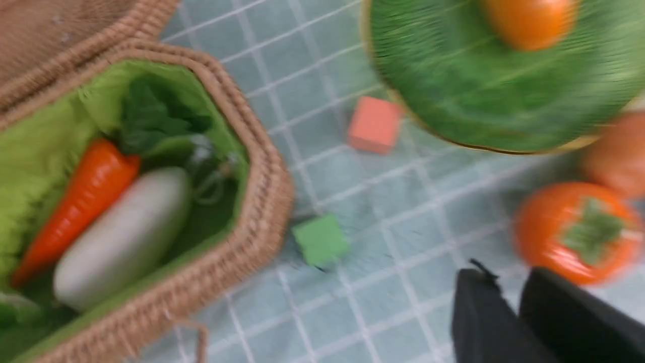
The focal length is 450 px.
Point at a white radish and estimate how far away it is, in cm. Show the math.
Position in the image: (120, 236)
Edge pixels: (101, 215), (152, 265)
Apparent span = √((152 − 101)² + (265 − 215)²) = 71 px
True span ≈ 5.5 cm
Depth = focal length × true span / apparent span = 450 × 5.5 / 71 = 34.9 cm
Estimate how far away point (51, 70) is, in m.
0.332
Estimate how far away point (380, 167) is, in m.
0.430
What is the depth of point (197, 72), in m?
0.307
